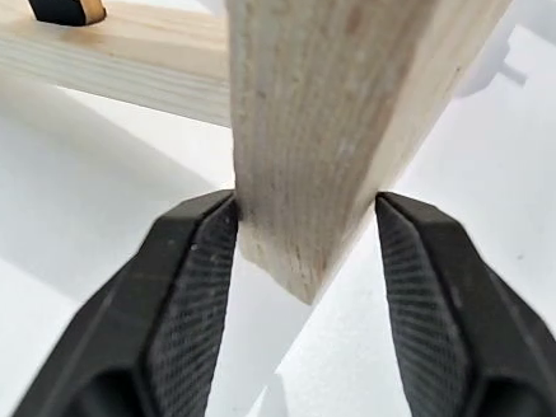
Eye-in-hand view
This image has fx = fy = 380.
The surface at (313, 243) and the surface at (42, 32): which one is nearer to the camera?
the surface at (313, 243)
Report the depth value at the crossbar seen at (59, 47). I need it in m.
0.139 m
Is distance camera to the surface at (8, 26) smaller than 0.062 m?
no
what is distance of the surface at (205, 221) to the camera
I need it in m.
0.076 m
